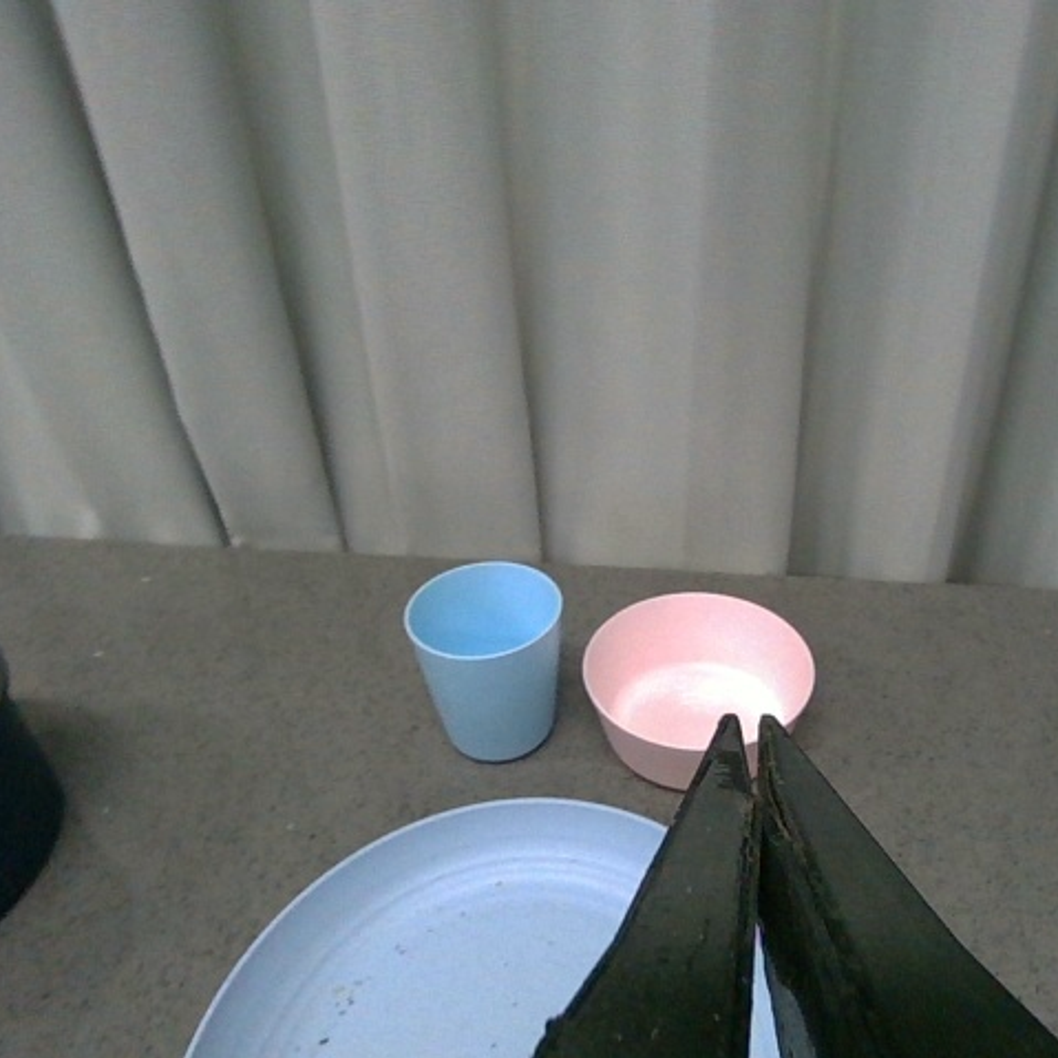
Q1. Planning a pinch grasp on the cup at (484, 619): how wide is it? No need to be exact. Say it as you would aloud.
A1. Seven centimetres

